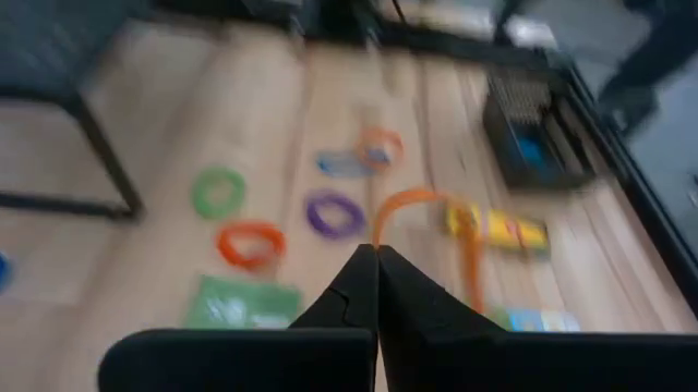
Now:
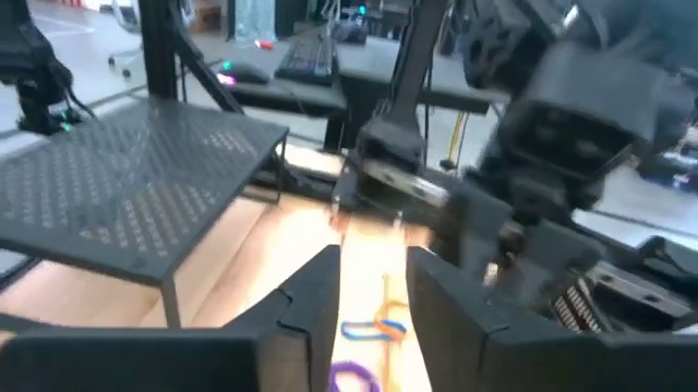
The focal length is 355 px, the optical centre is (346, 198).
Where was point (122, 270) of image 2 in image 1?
[1, 89]
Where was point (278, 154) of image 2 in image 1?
out of view
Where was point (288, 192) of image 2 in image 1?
[238, 25]
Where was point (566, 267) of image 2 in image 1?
moved
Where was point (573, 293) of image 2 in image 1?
[565, 107]
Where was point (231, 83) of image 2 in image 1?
out of view
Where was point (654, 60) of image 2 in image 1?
out of view
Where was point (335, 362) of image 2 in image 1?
[315, 196]
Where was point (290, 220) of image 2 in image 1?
[246, 59]
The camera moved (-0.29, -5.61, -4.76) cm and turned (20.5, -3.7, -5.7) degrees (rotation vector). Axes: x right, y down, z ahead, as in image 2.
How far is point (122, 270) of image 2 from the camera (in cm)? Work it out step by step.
Match in image 1: (1, 89)
Lens distortion: small
Corrected for the turn = (1, 89) rotated by (-20.5, 3.7, 5.7) degrees = (65, 193)
Shift in y = 193 - 270 = -77 px
Pixels from centre = 193 - 198 = -5 px
Depth = (focal length * move down - pixels from centre * move ahead) / shift = (355 * (-5.61) - (-5) * (-4.76)) / (-77) = (-1991.55 - 23.8) / (-77) = -2015.35 / (-77) = 26.2 cm
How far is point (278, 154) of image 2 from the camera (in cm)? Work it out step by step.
Match in image 1: out of view, so can't triangulate
Depth ~ 60.4 cm
